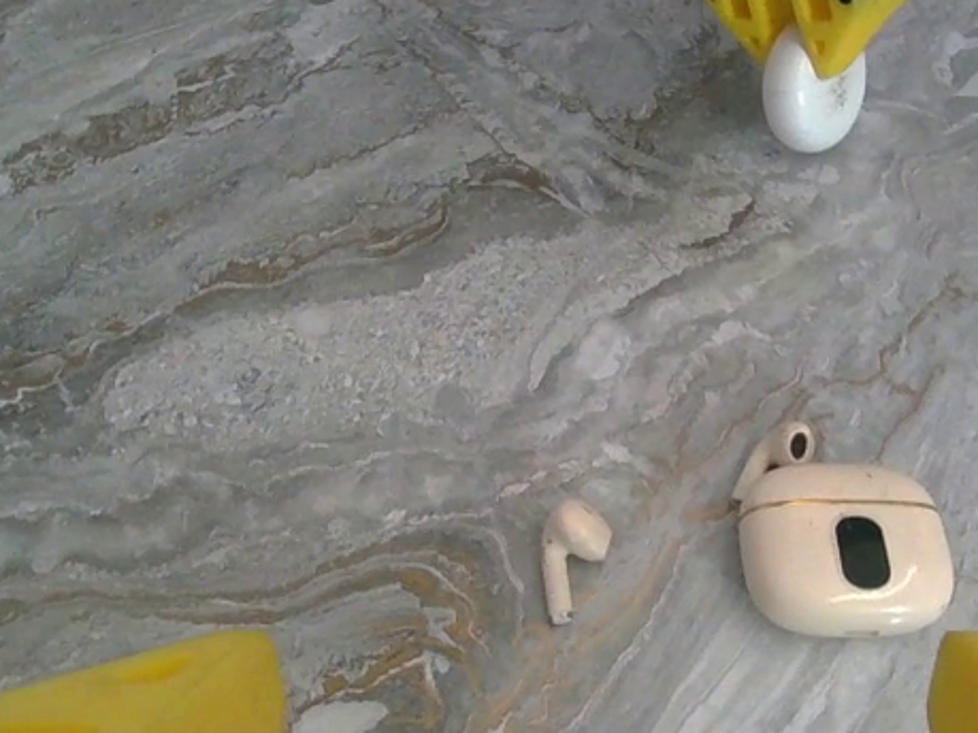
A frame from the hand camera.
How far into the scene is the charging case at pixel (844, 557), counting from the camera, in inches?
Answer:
8.1 inches
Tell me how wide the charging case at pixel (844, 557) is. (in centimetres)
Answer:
5.2 centimetres
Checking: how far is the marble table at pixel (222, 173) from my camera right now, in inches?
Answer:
12.0 inches
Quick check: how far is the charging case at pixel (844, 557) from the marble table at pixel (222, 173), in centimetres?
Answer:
25.0 centimetres
